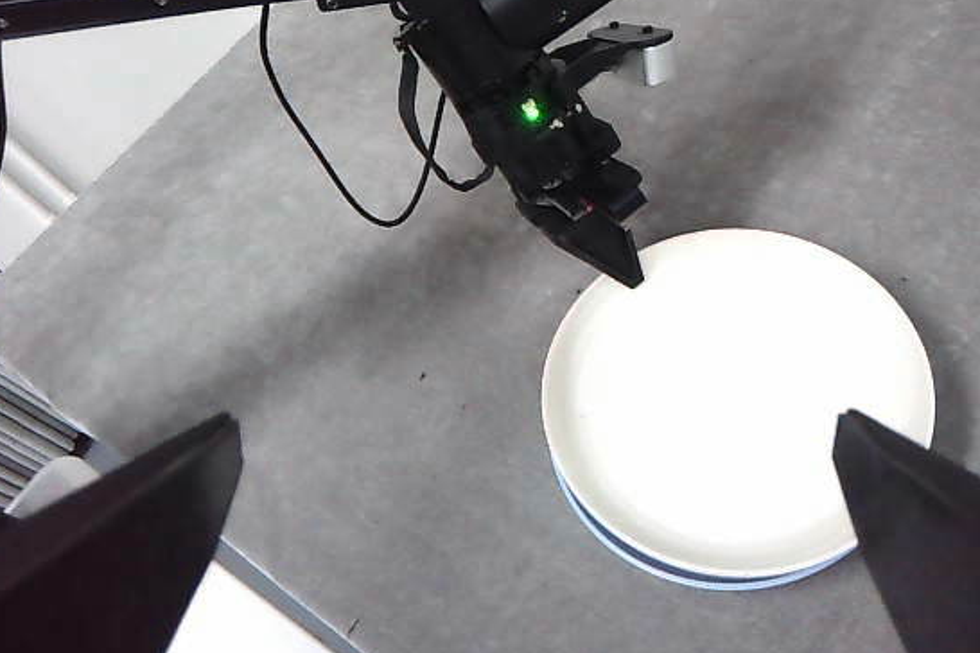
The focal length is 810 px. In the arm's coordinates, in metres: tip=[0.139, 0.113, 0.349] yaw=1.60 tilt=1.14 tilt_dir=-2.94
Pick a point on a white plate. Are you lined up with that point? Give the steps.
White plate: at (699, 384)
Spot straight below the gripper: below the picture
Error right in the picture: about -0.013 m
Error up in the picture: about 0.197 m
Picture right, in the arm's axes = (cos(yaw), sin(yaw)) = (cos(1.60), sin(1.60)) = (-0.029, 1.000)
Picture up, in the arm's axes = (-sin(yaw), cos(yaw)) = (-1.000, -0.029)
Move = error right * picture right + error up * picture up = -0.013 * (-0.029, 1.000) + 0.197 * (-1.000, -0.029) = (-0.197, -0.019) m
Goal = tip + move = (0.139, 0.113) + (-0.197, -0.019) = (-0.058, 0.094) m
Length of the move = sqrt((-0.197)^2 + (-0.019)^2) = 0.198 m
Lined up (within 0.02 m)? 0.198 >= 0.02, so no
